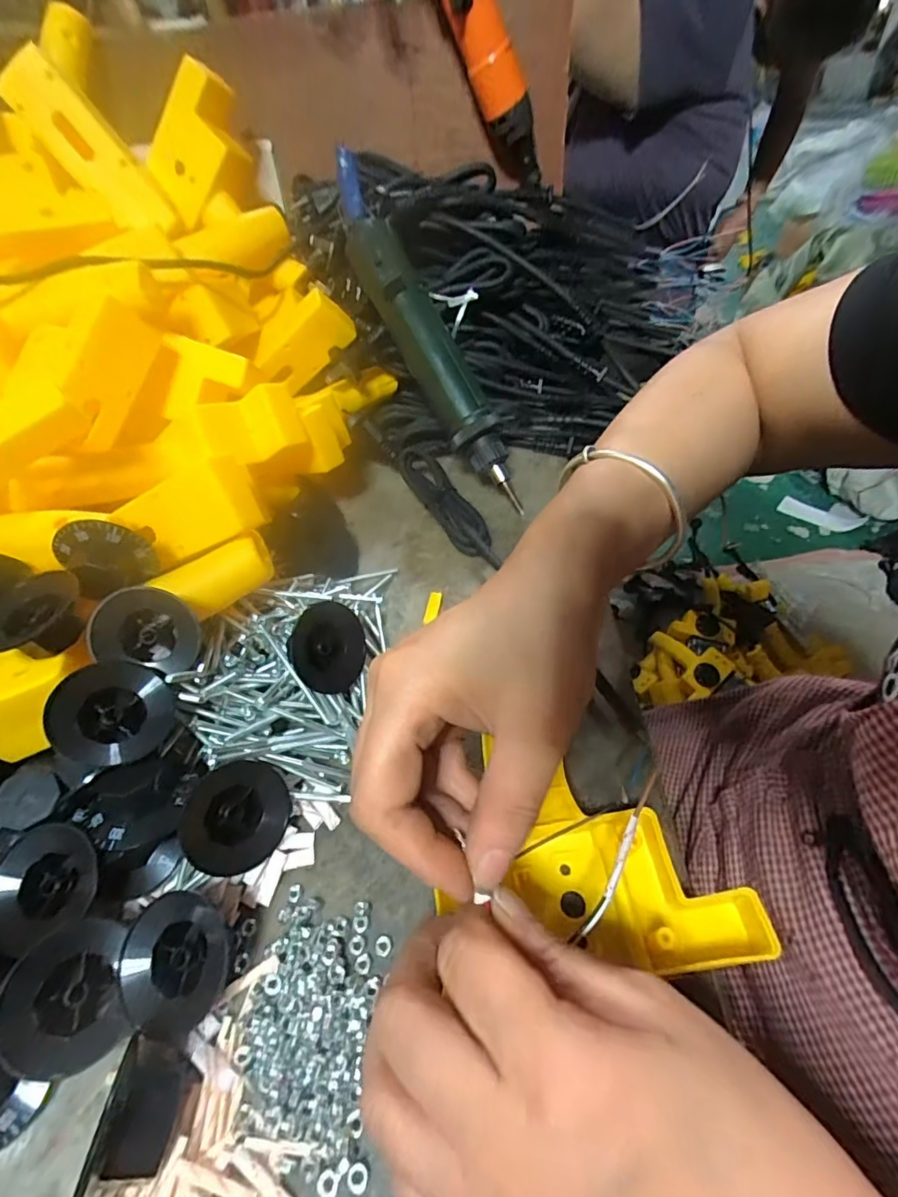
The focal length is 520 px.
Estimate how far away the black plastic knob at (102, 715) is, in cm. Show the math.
Opposite edges: (42, 715), (175, 715)
True size parallel to the image plane ≈ 6.1 cm
Size in the image = 175 − 42 = 133 px
Depth = focal length × true size ÷ size in the image = 520 × 6.1 ÷ 133 = 23.8 cm
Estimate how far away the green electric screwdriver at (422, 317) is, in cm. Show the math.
Opposite edges: (336, 172), (522, 515)
True size parallel to the image plane ≈ 29.2 cm
Size in the image = √((522 − 336)² + (515 − 172)²) = 390 px
Depth = focal length × true size ÷ size in the image = 520 × 29.2 ÷ 390 = 38.9 cm
